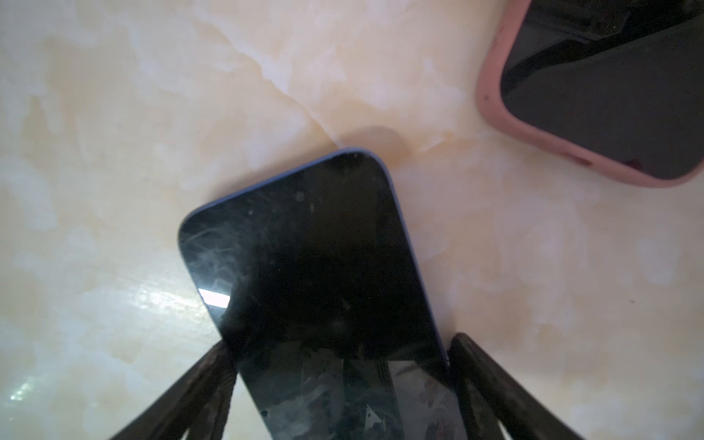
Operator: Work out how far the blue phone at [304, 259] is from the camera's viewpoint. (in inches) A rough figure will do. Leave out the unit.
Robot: 3
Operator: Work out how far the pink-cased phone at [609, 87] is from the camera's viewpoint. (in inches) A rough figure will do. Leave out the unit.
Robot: 3
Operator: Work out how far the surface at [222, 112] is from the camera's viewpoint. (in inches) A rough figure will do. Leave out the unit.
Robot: 3
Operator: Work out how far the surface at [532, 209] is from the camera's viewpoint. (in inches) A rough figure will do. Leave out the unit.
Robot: 3
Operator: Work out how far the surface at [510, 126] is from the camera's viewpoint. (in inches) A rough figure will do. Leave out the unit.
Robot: 3
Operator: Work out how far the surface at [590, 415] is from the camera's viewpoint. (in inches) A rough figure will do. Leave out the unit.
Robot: 4
